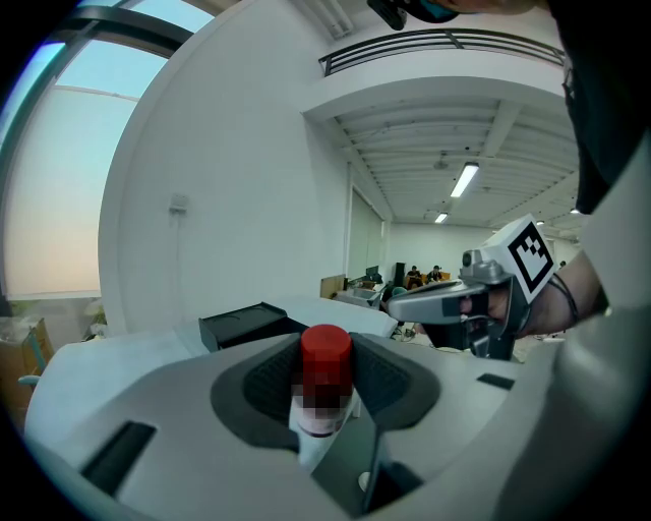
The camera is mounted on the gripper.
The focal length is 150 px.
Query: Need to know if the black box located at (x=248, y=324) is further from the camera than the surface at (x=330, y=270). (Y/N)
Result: N
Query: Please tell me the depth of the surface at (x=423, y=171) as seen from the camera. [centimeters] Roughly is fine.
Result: 229 cm.
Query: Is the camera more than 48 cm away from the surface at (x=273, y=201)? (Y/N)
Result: Y
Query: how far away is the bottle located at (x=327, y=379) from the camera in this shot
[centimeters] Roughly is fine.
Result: The camera is 8 cm from the bottle located at (x=327, y=379).
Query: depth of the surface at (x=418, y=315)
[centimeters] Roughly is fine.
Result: Looks like 14 cm.
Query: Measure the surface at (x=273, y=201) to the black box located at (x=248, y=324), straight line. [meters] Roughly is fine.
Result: I get 0.89 m.
